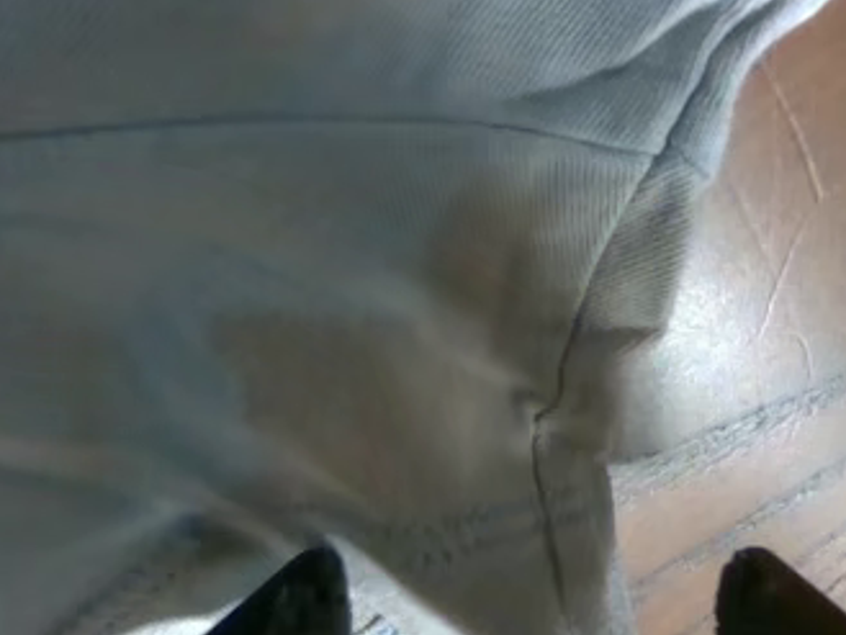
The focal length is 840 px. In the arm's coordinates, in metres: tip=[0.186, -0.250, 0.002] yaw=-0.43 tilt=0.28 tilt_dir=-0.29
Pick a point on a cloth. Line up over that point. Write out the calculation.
Cloth: at (217, 119)
Where the gripper would land: (507, 538)
Gap right in the image ≈ -0.026 m
Gap up in the image ≈ 0.053 m
Image right, in the arm's axes = (cos(yaw), sin(yaw)) = (cos(-0.43), sin(-0.43)) = (0.909, -0.417)
Image up, in the arm's axes = (-sin(yaw), cos(yaw)) = (0.417, 0.909)
Move = gap right * image right + gap up * image up = -0.026 * (0.909, -0.417) + 0.053 * (0.417, 0.909) = (-0.002, 0.059) m
Goal = tip + move = (0.186, -0.250) + (-0.002, 0.059) = (0.184, -0.191) m
Distance to move = sqrt((-0.002)^2 + 0.059^2) = 0.059 m
Lined up before moving (within 0.02 m)? 0.059 >= 0.02, so no
